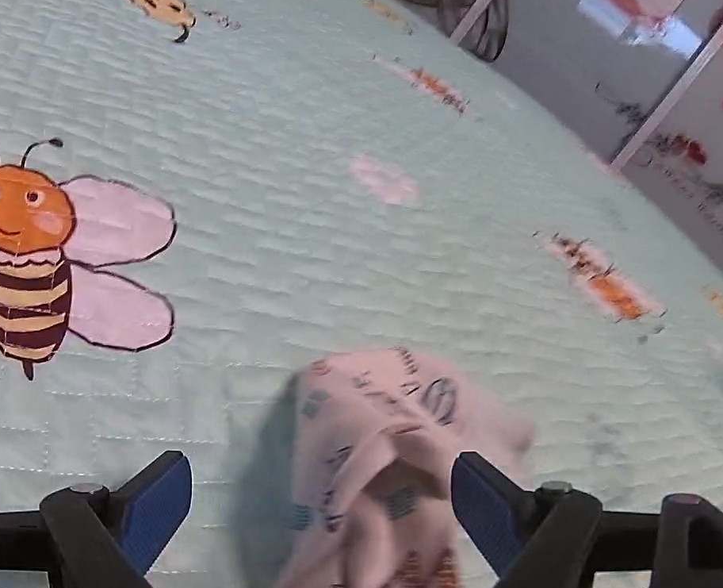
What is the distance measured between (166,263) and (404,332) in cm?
11.5

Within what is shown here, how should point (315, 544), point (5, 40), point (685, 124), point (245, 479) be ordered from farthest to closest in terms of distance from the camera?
point (685, 124) → point (5, 40) → point (245, 479) → point (315, 544)

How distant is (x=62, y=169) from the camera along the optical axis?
0.221 metres

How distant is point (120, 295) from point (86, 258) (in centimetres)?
2.0

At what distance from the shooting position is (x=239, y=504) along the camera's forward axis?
166mm

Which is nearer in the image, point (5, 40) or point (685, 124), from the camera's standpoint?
point (5, 40)

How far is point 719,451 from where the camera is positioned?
404 millimetres

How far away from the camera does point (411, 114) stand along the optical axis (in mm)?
524

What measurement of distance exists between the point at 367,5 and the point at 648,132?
1.243 meters

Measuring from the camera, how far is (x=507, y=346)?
1.054 ft

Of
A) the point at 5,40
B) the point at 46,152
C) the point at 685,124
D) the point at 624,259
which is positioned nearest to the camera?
the point at 46,152

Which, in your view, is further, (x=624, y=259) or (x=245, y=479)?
(x=624, y=259)

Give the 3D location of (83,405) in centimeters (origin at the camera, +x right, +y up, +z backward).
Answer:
(-8.2, -3.3, -15.8)

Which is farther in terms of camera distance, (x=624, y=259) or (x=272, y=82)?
(x=624, y=259)

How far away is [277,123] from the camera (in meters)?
0.364

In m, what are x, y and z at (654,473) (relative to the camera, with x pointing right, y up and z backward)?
(0.183, -0.108, -0.321)

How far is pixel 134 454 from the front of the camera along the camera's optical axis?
15.8 cm

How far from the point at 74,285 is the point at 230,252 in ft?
0.247

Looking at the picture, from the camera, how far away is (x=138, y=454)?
158 mm

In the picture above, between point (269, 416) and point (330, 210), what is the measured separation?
5.96 inches

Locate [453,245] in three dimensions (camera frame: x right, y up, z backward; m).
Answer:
(0.059, 0.031, -0.372)

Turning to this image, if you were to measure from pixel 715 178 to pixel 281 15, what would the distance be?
166.4 cm

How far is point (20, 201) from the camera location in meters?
0.196
